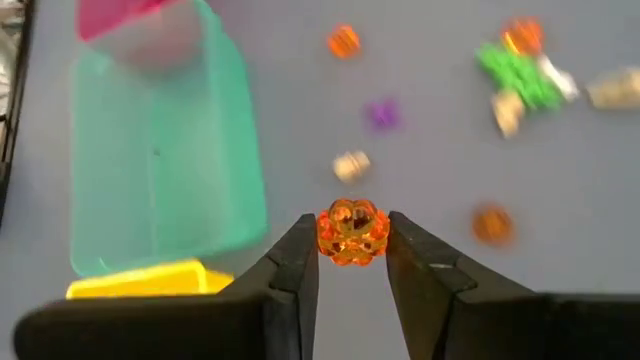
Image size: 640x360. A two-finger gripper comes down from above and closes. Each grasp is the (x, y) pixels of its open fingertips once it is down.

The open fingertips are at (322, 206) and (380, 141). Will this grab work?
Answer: No

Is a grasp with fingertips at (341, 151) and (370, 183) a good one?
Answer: Yes

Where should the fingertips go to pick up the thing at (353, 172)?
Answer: [[337, 151], [370, 185]]

